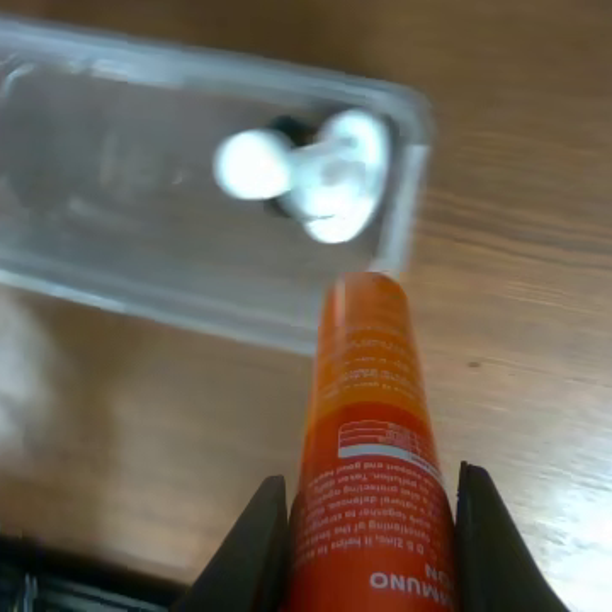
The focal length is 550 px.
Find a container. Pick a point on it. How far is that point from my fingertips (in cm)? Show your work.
Where the fingertips would meet: at (339, 507), depth ≈ 9.5 cm
Container: at (4, 170), depth ≈ 39.8 cm
Forward = object depth - fingertip depth = 39.8 - 9.5 = 30.3 cm
Right of the fingertips ≈ -24.4 cm
Down from the fingertips ≈ -13.2 cm
Total distance = sqrt(forward^2 + right^2 + down^2) = sqrt(30.3^2 + (-24.4)^2 + (-13.2)^2) = 41.1 cm
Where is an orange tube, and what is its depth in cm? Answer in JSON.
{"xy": [368, 408], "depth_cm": 9.8}
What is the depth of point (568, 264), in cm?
34.0
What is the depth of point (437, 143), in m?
0.338
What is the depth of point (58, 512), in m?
0.465
